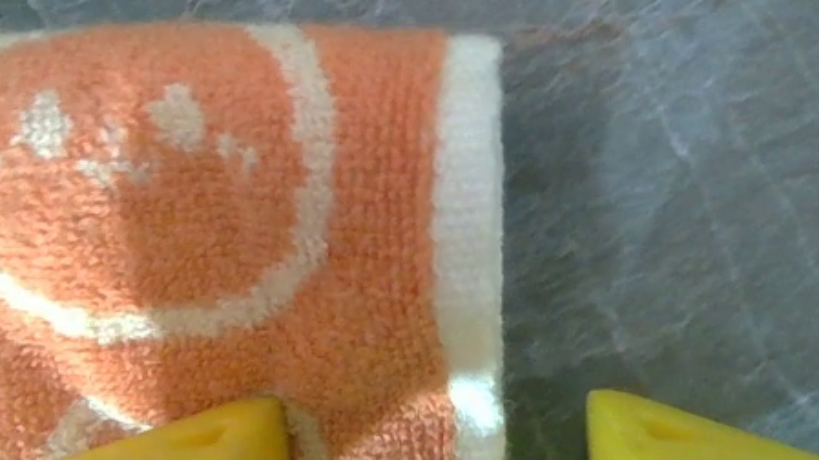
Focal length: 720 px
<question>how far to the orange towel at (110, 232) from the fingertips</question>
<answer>Approx. 48mm.</answer>
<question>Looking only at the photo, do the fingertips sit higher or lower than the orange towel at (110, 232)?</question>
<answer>Lower.</answer>
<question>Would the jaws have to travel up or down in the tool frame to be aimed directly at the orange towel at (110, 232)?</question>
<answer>Up.</answer>
